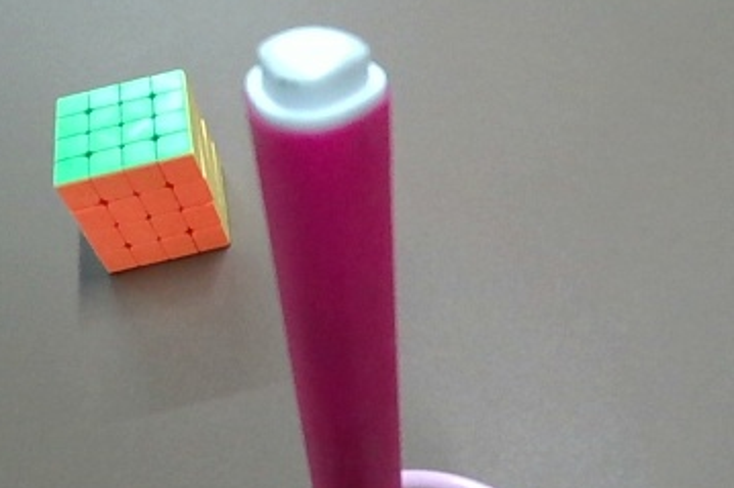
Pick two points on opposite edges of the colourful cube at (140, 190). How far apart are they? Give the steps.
True size ≈ 8.3 cm
Endpoints: (115, 84), (157, 261)
Size in the image = √((157 - 115)² + (261 - 84)²) = 182 px
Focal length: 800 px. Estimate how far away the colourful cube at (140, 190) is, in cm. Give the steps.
Depth = focal length · true size / size in the image = 800 · 8.3 / 182 = 36.5 cm
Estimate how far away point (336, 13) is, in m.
0.483
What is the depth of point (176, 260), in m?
0.383
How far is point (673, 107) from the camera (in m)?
0.409
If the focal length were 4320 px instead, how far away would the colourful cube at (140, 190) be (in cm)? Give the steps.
Depth = focal length · true size / size in the image = 4320 · 8.3 / 182 = 197.0 cm
